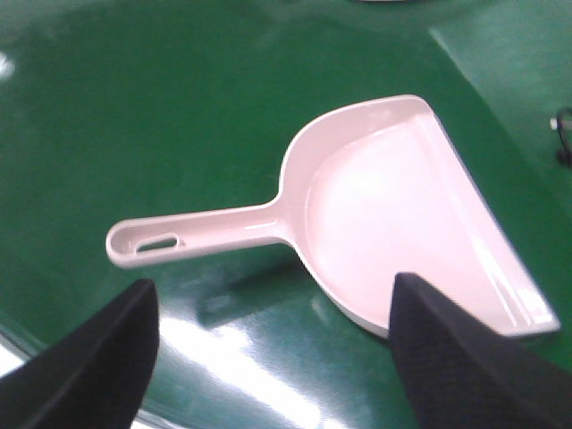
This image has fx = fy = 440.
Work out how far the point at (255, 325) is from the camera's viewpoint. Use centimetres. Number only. 34.7
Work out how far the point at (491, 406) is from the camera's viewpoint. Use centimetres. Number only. 6.9
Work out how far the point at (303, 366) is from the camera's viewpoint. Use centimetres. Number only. 32.7
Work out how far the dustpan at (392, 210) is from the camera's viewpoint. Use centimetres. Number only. 37.9
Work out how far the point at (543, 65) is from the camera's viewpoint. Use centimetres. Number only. 44.7
